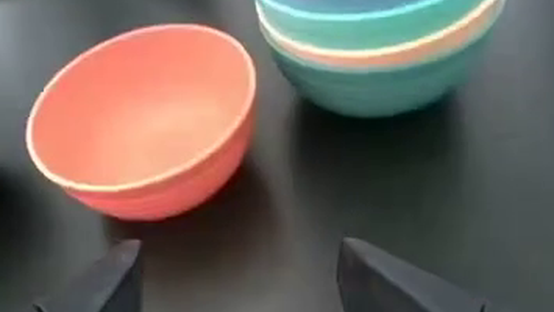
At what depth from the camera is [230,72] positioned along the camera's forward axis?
339mm

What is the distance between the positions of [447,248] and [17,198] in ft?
1.001

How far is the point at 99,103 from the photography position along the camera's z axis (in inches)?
14.15

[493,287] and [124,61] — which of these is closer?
[493,287]

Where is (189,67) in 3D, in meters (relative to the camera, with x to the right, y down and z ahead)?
(-0.064, -0.064, 0.365)

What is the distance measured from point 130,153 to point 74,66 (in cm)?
7.4

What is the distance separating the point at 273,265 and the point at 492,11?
0.188 meters

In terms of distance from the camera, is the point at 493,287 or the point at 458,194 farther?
the point at 458,194

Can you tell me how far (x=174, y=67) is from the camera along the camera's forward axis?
36.9 cm

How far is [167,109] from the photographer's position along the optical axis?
0.374 metres

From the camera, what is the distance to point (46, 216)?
35.4cm

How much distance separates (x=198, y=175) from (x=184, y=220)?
0.066 meters

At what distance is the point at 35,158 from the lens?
28.5cm

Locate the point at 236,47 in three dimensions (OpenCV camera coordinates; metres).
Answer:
(-0.027, -0.069, 0.326)

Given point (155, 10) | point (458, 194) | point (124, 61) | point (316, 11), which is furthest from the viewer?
point (155, 10)

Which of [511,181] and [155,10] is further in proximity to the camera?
[155,10]

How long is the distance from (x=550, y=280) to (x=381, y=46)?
0.150m

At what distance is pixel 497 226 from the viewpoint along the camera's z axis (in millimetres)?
306

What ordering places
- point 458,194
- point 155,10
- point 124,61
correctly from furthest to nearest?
point 155,10 → point 124,61 → point 458,194

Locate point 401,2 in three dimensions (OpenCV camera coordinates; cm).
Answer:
(6.1, -7.7, 27.0)

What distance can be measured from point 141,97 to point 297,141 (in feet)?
0.397

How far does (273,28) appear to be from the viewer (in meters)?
0.318

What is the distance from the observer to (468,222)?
31.0 centimetres
